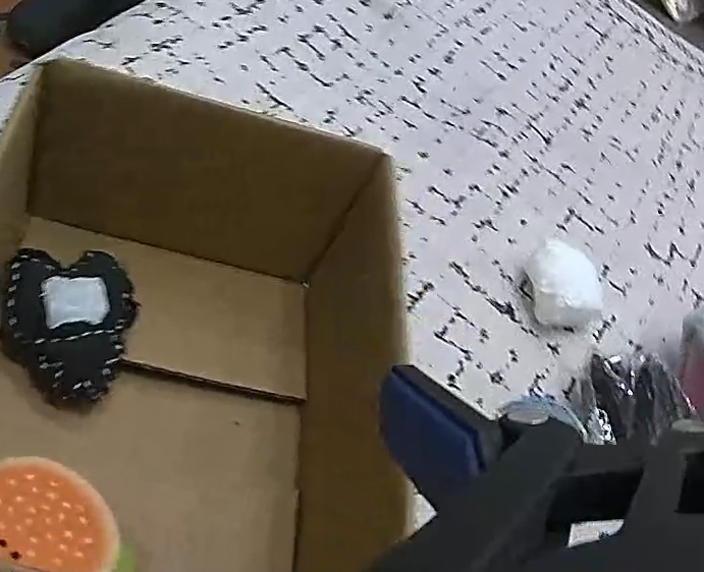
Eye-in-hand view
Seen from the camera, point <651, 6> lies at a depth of 0.867 m.
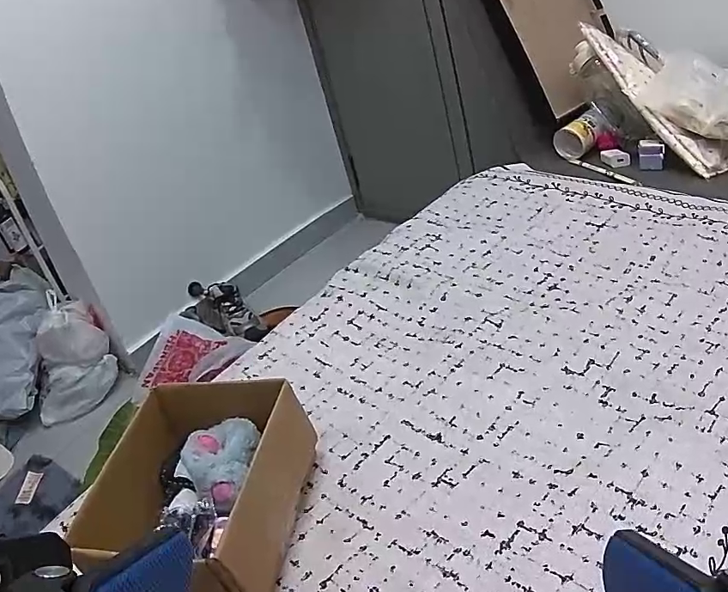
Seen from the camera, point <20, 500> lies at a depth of 1.318 m.
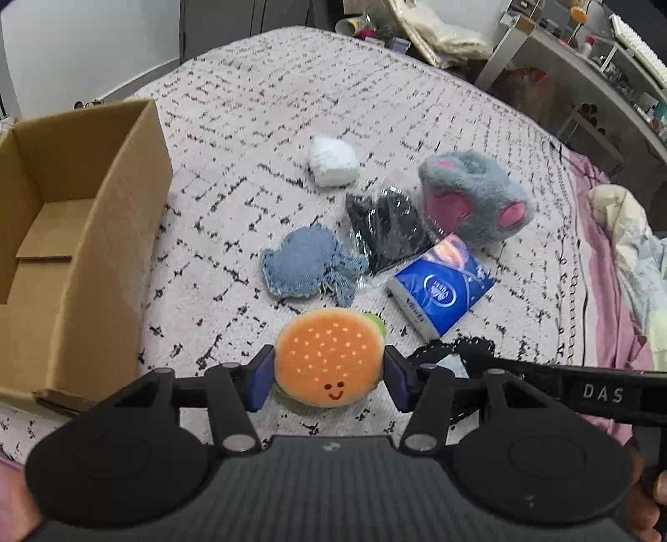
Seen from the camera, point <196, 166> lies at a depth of 0.258 m.
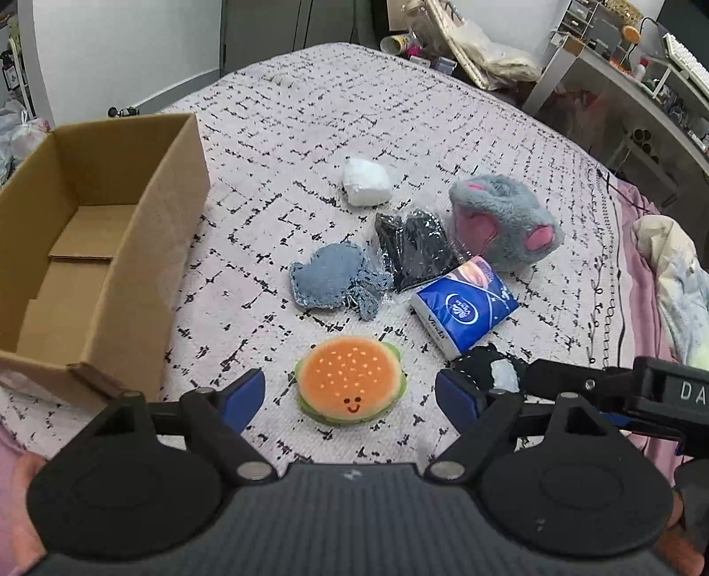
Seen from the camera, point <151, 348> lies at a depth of 0.156 m.
